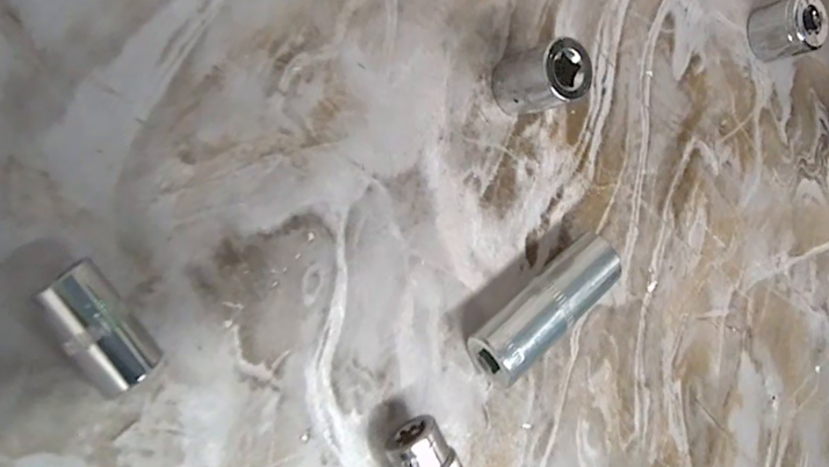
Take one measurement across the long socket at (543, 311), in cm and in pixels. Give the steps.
Actual size ≈ 4.8 cm
Endpoints: (483, 367), (612, 248)
Apparent size = √((612 − 483)² + (367 − 248)²) = 176 px
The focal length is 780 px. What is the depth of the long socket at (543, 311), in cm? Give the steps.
Depth = focal length × actual size ÷ apparent size = 780 × 4.8 ÷ 176 = 21.3 cm
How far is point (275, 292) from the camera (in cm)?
18.7
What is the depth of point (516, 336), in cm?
20.7
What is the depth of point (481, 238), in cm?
21.9
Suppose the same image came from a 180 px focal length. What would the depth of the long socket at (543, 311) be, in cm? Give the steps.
Depth = focal length × actual size ÷ apparent size = 180 × 4.8 ÷ 176 = 4.9 cm
